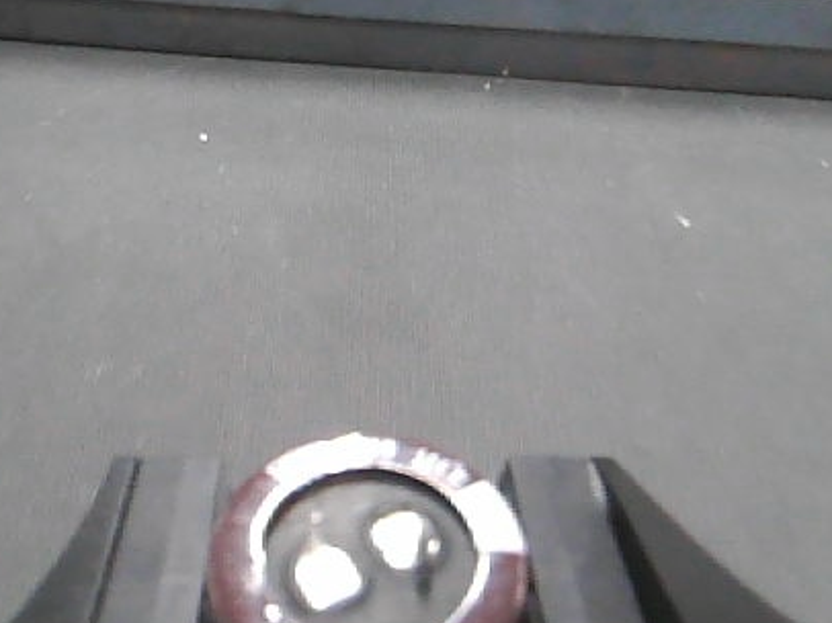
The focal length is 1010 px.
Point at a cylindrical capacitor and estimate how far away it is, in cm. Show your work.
Position in the image: (369, 564)
Edges: (212, 607), (521, 607)
Span in pixels = 521 - 212 = 309 px
True span ≈ 2.7 cm
Distance from the camera = focal length · true span / span in pixels = 1010 · 2.7 / 309 = 8.8 cm
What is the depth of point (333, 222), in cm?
58.5
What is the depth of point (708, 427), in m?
0.475
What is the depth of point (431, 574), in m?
0.092
